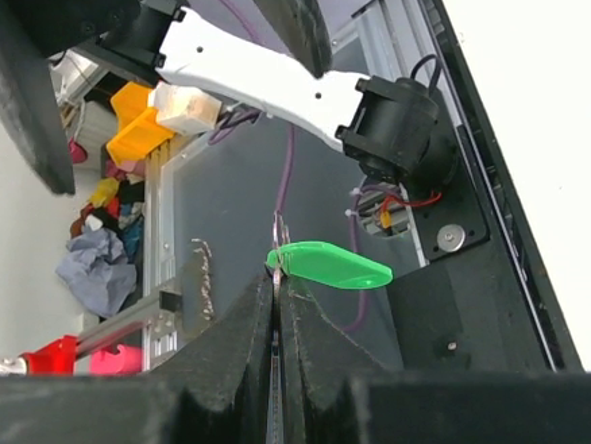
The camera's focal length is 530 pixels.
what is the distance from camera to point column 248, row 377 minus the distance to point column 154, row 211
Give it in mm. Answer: About -883 mm
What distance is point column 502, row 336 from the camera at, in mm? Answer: About 483 mm
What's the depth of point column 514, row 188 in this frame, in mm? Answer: About 522 mm
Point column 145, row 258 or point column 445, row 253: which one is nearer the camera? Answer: Point column 445, row 253
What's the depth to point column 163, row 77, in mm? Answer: About 515 mm
